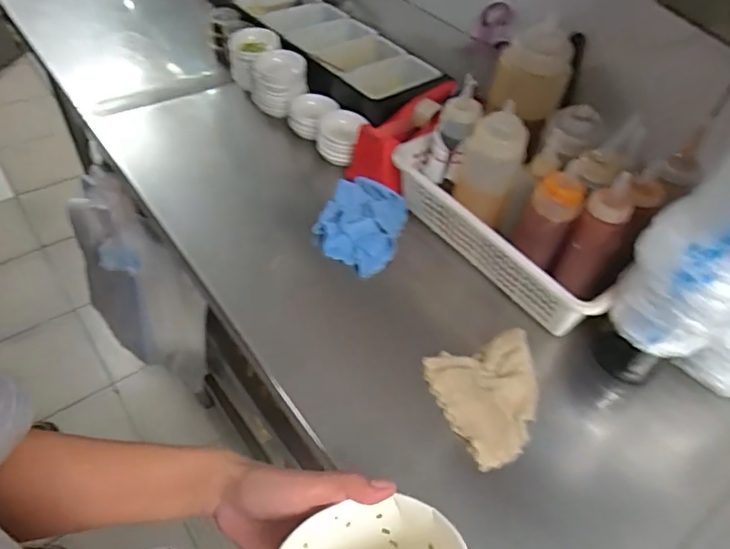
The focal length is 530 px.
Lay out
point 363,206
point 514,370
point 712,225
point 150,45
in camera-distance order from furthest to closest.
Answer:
point 150,45 > point 363,206 > point 514,370 > point 712,225

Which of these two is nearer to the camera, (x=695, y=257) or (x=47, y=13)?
(x=695, y=257)

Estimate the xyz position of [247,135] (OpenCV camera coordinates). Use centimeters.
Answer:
(-19.3, -22.7, 87.1)

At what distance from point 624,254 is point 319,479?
0.39m

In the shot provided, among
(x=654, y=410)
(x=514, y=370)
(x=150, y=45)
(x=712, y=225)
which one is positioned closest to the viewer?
(x=712, y=225)

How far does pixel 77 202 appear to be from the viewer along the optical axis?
3.025 feet

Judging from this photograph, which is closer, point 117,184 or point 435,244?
point 435,244

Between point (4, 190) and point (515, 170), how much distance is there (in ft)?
6.84

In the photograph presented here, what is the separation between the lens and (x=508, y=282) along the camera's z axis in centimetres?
61.4

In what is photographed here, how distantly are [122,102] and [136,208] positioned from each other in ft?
0.56

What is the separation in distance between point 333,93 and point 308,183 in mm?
146

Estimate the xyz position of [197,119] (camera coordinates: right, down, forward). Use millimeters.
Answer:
(-274, -252, 867)

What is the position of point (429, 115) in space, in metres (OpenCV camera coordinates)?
(0.089, -0.217, 0.726)

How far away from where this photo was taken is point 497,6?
29.10 inches

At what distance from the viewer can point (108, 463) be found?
0.35 m

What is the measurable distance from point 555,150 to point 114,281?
71.5 centimetres

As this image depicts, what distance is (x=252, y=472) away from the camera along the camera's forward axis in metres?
0.33

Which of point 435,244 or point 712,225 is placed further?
point 435,244

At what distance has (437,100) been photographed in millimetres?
755

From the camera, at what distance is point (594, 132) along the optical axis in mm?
552

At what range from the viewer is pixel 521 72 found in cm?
56.6

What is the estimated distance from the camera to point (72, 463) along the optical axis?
0.34 metres

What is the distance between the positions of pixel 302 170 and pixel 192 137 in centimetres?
19.4
